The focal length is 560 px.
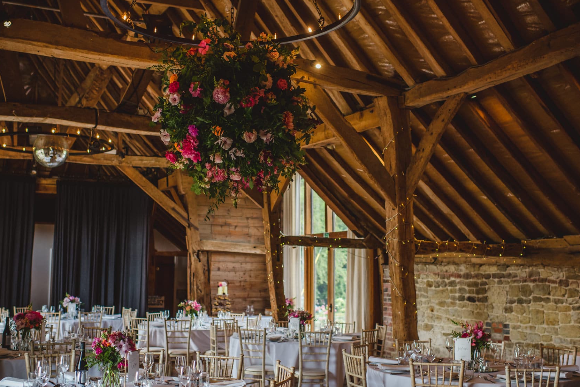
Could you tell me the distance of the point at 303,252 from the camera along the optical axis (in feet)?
44.6

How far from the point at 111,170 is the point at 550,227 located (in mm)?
10521

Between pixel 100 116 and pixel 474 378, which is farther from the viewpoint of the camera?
pixel 100 116

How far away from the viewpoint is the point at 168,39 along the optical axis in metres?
3.68

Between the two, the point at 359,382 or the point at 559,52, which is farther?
the point at 359,382

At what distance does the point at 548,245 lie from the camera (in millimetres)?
7756

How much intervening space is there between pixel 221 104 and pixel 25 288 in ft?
36.8

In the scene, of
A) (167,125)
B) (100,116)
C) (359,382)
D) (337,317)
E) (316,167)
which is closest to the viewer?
(167,125)

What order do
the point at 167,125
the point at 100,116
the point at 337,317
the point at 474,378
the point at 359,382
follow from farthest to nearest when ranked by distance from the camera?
the point at 337,317 > the point at 100,116 > the point at 359,382 > the point at 474,378 > the point at 167,125

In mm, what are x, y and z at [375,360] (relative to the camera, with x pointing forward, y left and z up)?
(5139, -791, -1550)

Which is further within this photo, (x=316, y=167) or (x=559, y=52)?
(x=316, y=167)

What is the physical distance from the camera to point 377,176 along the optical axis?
640cm

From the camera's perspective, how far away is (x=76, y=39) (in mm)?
5114

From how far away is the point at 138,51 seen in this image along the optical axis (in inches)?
210

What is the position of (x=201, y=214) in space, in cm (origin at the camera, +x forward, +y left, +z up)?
(1303, 208, -49)

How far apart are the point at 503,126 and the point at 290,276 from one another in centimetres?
821

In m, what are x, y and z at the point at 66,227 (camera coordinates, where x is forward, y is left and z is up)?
(12.93, 5.23, -0.80)

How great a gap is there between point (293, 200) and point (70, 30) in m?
9.54

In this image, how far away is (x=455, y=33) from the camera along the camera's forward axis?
5652mm

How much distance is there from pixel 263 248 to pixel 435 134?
25.2ft

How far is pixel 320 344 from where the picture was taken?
693 centimetres

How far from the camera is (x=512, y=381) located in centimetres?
446

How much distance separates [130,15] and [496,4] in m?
3.51
